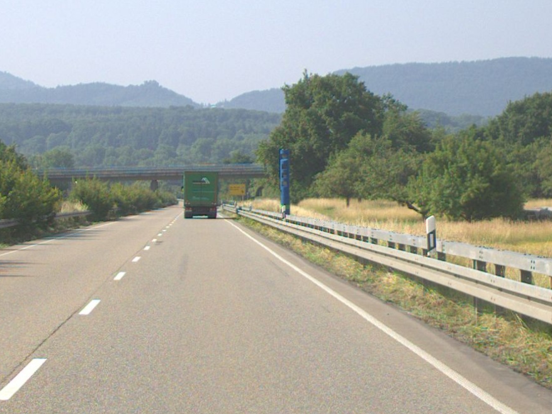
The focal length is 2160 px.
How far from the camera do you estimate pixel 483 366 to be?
2036cm

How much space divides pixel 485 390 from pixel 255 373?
2.31 metres

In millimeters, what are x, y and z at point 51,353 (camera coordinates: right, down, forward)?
(-2200, 1432, 21070)

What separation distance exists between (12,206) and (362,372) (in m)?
51.8

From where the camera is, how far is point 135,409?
15782mm

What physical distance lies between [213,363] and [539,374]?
9.98 ft

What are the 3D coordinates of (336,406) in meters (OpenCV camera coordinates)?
(0.46, 1.49, 16.22)

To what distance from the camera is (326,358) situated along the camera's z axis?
20987mm

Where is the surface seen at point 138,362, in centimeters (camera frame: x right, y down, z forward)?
(-128, 145, 2015)

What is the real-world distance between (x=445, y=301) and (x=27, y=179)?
162ft

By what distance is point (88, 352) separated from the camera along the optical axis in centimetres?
2139

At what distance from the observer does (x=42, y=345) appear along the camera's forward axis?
22243 mm

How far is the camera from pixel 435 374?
19240 mm

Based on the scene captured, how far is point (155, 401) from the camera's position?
1642cm

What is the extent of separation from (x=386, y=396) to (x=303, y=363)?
10.9ft

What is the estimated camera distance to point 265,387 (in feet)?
58.6

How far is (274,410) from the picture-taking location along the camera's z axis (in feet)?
52.1

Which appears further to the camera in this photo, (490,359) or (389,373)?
(490,359)

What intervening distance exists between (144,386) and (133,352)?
3.74 metres
